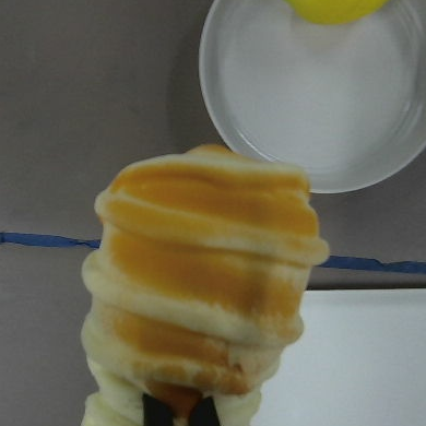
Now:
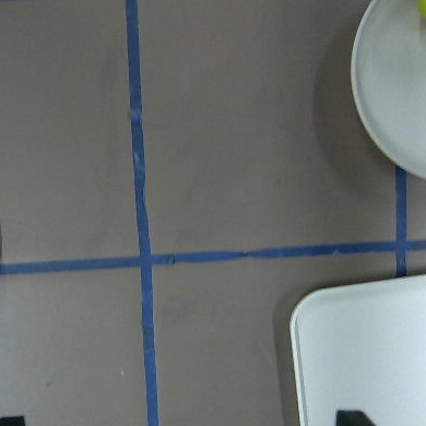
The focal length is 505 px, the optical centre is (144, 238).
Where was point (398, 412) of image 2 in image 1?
out of view
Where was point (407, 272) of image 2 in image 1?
hidden
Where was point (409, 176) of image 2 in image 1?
hidden
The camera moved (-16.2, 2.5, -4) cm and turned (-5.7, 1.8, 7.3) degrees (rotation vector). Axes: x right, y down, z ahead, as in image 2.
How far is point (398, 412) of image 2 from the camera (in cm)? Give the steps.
Match in image 1: out of view, so can't triangulate
Estimated depth ≈ 50.7 cm
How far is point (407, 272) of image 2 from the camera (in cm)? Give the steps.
Match in image 1: hidden, so can't triangulate
Estimated depth ≈ 48.5 cm
